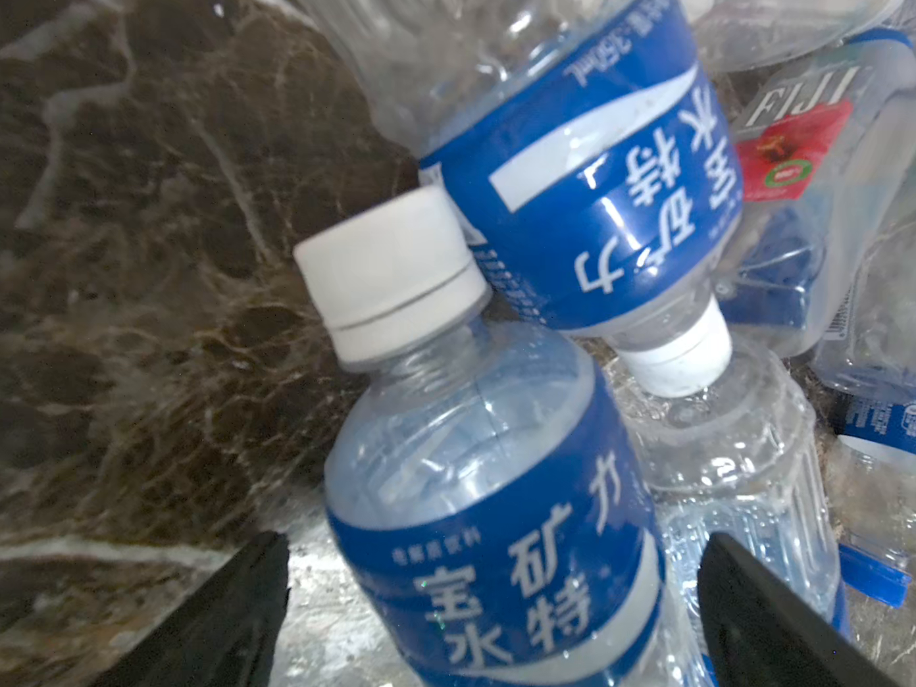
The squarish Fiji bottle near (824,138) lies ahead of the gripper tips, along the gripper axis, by 8 centimetres.
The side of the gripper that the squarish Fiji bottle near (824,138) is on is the right.
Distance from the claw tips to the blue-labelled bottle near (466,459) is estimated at 4 centimetres.
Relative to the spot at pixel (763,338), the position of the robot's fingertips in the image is lower.
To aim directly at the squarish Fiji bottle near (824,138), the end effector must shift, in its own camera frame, up.
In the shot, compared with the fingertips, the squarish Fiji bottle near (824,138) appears higher.
